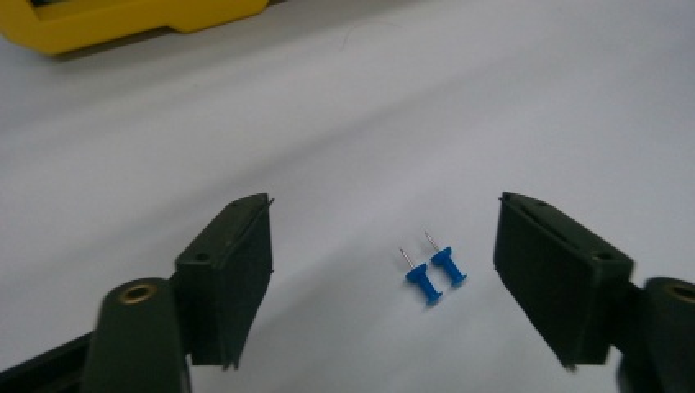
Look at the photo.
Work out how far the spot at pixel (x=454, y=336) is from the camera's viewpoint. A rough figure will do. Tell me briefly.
The spot at pixel (x=454, y=336) has a depth from the camera of 5 inches.
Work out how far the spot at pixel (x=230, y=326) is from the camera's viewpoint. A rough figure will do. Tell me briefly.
The spot at pixel (x=230, y=326) has a depth from the camera of 3 inches.
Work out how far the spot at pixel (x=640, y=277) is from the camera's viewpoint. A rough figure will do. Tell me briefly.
The spot at pixel (x=640, y=277) has a depth from the camera of 5 inches.
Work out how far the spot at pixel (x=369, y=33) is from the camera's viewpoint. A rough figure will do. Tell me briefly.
The spot at pixel (x=369, y=33) has a depth from the camera of 9 inches.
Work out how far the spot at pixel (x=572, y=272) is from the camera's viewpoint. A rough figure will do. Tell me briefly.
The spot at pixel (x=572, y=272) has a depth from the camera of 3 inches.
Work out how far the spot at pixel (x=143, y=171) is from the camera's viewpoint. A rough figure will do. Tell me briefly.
The spot at pixel (x=143, y=171) has a depth from the camera of 6 inches.
